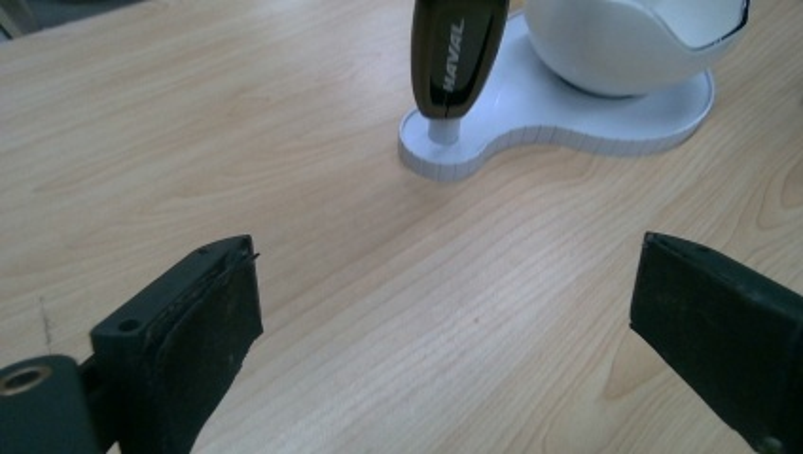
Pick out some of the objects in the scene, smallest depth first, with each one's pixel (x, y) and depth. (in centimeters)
- white bowl: [606, 48], 23.5 cm
- white plastic tray: [521, 101], 28.4 cm

